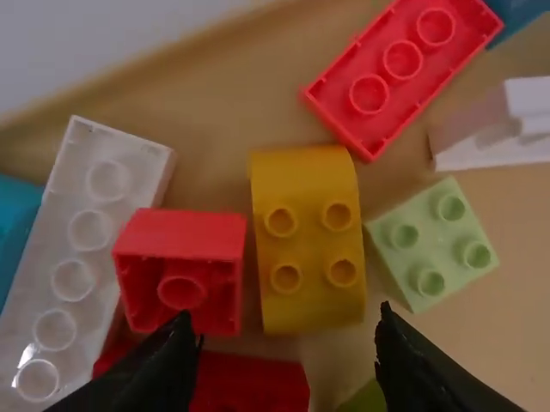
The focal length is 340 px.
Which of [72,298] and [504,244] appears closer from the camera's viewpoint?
[72,298]

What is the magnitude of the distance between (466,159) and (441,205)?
0.098 ft

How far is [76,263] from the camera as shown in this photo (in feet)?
0.337

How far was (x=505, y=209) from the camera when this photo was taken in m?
0.125

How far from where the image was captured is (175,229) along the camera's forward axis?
0.301ft

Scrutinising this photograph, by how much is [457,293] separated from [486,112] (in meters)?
0.067

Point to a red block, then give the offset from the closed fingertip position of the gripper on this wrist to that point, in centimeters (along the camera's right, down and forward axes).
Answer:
(181, 270), offset (-2.6, -1.9, -0.9)

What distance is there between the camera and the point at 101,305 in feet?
0.340

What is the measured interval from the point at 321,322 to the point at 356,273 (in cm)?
1.9

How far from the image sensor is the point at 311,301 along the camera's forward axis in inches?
3.85

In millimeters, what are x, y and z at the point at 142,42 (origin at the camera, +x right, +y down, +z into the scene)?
(-50, -59, 118)

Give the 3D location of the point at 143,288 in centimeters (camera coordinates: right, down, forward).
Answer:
(-3.9, 2.2, 9.2)

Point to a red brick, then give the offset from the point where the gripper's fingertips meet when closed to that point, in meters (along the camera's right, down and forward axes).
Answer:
(403,64), offset (0.040, -0.083, 0.017)

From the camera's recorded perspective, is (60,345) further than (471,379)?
Yes

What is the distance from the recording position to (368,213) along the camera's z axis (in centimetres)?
12.0

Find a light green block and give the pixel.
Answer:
(431,245)

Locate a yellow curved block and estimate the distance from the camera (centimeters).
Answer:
(309, 241), 9.8 centimeters

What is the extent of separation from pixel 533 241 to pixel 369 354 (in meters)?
0.075

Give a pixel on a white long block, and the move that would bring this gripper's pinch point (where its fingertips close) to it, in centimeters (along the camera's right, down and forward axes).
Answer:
[90, 230], offset (-6.0, -2.8, 0.9)

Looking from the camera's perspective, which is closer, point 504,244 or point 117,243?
point 117,243

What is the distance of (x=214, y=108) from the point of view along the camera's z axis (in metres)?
0.119

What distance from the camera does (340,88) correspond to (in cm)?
11.0
